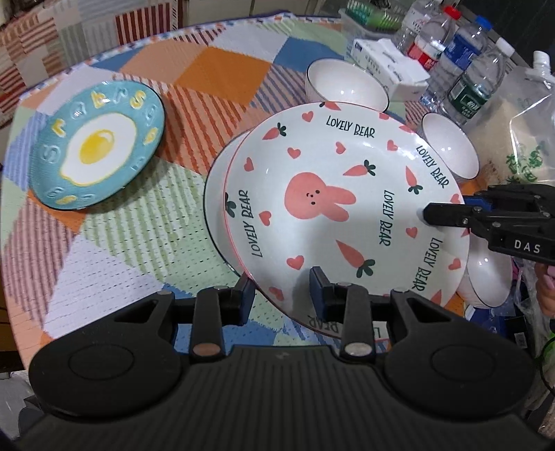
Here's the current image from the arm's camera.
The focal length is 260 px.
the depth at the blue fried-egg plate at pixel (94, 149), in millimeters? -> Looks like 253 mm.
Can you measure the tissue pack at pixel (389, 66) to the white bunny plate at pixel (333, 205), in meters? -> roughly 0.335 m
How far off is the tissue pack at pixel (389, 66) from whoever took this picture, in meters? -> 0.363 m, roughly.
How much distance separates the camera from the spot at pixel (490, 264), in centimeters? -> 27.7 cm or so.
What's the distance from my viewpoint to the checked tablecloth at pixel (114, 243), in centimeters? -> Close to 22.6 cm.
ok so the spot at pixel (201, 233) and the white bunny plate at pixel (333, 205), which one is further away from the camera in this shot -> Looks like the spot at pixel (201, 233).
